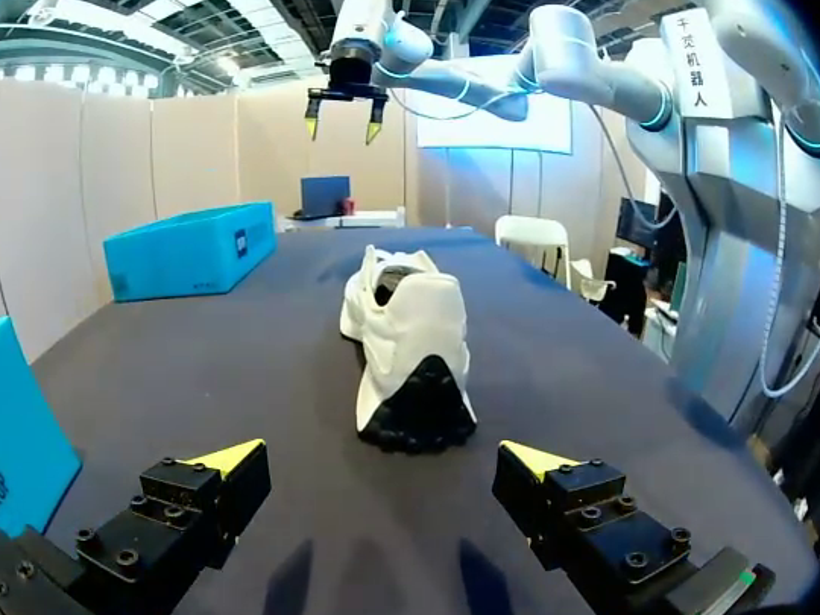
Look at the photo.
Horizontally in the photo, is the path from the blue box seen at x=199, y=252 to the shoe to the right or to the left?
Right

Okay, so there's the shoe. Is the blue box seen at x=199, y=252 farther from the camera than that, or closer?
Farther

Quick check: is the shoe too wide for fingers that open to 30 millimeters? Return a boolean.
True

